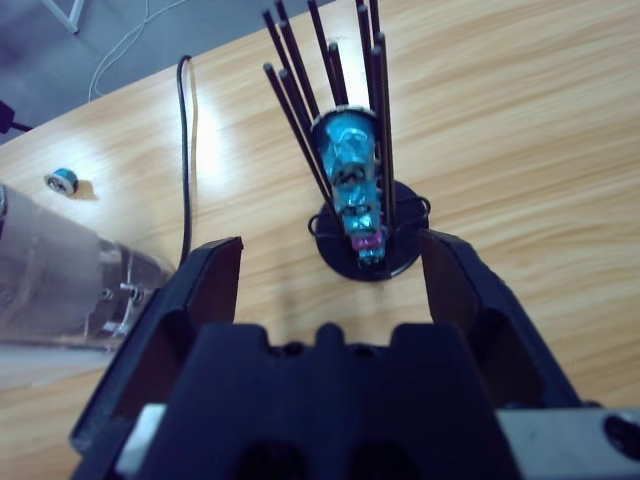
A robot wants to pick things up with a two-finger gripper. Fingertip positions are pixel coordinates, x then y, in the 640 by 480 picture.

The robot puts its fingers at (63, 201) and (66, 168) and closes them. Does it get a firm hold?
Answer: Yes

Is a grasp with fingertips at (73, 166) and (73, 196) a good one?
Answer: Yes

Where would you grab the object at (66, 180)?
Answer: [[54, 197], [80, 166]]

